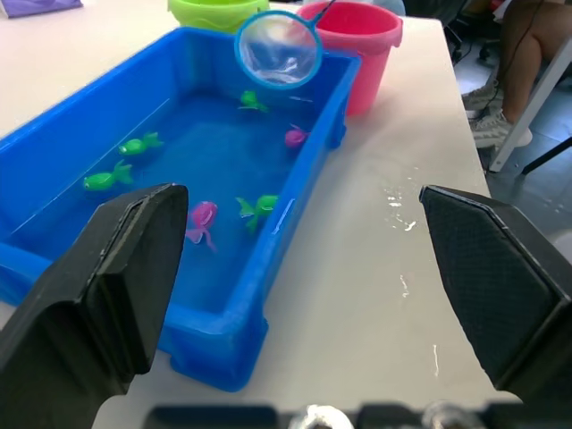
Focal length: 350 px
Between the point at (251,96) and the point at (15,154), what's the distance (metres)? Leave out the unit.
0.213
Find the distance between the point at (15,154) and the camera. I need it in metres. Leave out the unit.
0.225
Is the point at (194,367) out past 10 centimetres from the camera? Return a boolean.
true
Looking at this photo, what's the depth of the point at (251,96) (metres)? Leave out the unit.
0.362
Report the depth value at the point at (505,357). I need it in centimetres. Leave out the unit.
6.5
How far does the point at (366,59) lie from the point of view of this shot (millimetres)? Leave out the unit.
323
